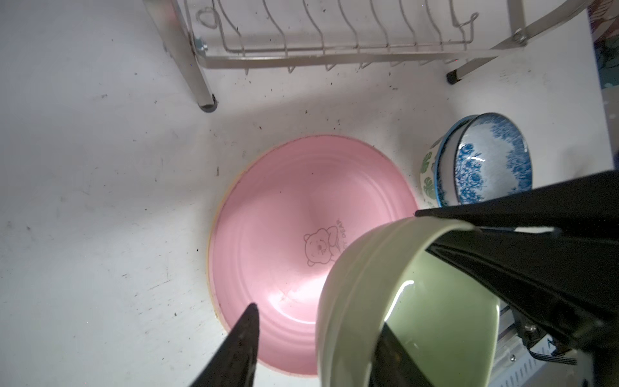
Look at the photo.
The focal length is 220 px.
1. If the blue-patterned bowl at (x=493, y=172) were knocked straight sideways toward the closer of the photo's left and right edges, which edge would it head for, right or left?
right
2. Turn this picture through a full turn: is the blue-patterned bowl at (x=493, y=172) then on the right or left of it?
right
